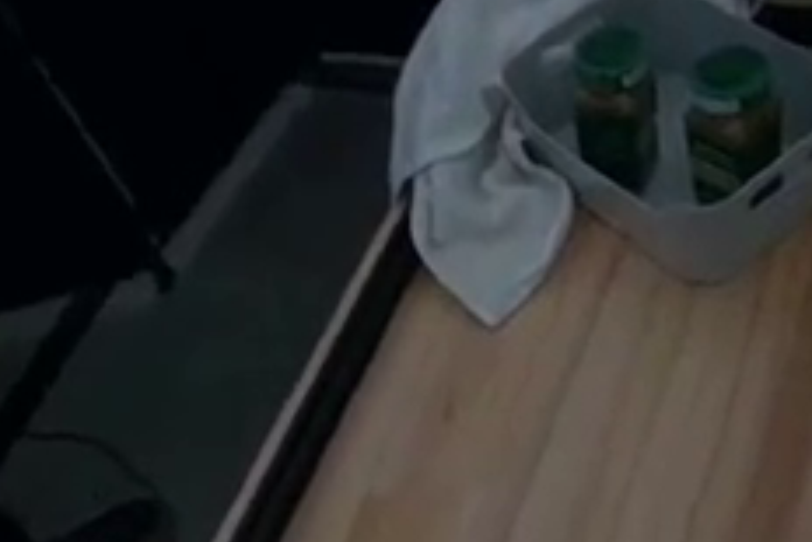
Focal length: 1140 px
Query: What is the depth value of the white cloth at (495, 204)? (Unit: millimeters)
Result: 763 millimeters
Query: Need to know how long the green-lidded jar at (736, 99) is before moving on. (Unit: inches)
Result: 3.3 inches
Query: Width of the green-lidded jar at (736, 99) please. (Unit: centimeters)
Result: 5.2 centimeters
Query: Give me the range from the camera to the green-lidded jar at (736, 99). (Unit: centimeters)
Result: 64.9 centimeters
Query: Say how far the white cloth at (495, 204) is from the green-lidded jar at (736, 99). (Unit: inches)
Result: 7.1 inches
